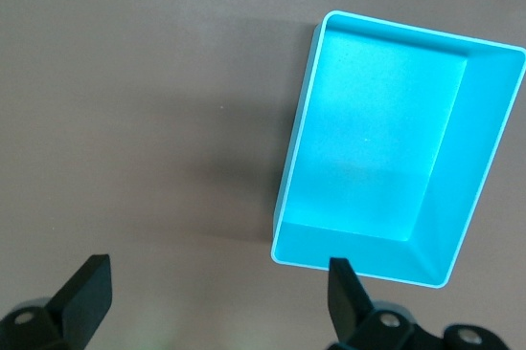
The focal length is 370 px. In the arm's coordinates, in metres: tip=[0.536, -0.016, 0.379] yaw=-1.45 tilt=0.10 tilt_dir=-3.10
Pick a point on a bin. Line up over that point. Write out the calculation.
Bin: at (492, 151)
Spot straight below the gripper: (239, 117)
Error right in the picture ~ 0.306 m
Error up in the picture ~ -0.025 m
Picture right, in the arm's axes = (cos(yaw), sin(yaw)) = (cos(-1.45), sin(-1.45)) = (0.121, -0.993)
Picture up, in the arm's axes = (-sin(yaw), cos(yaw)) = (0.993, 0.121)
Move = error right * picture right + error up * picture up = 0.306 * (0.121, -0.993) + (-0.025) * (0.993, 0.121) = (0.012, -0.307) m
New position = tip + move = (0.536, -0.016) + (0.012, -0.307) = (0.548, -0.323) m
Distance to move = sqrt(0.012**2 + (-0.307)**2) = 0.307 m
Already lined up (within 0.02 m)? 0.307 >= 0.02, so no
